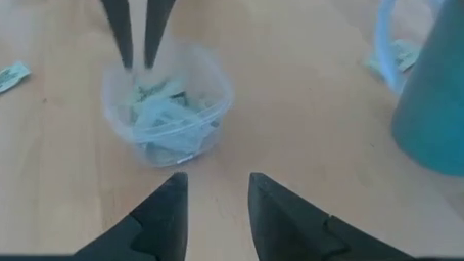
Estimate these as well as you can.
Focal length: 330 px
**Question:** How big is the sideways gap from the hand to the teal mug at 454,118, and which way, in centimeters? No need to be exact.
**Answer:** 15 cm right

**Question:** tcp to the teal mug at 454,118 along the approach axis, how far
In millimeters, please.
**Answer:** About 98 mm

